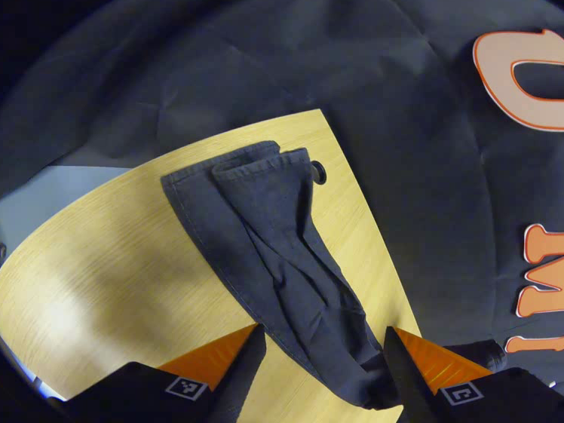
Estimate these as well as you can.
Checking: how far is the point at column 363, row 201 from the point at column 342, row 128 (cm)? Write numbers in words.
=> Twenty-four centimetres
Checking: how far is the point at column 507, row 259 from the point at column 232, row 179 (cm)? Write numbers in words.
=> Sixty-nine centimetres
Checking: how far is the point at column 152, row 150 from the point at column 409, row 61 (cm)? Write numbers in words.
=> Eighty-six centimetres
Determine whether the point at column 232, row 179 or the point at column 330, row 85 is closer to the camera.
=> The point at column 232, row 179
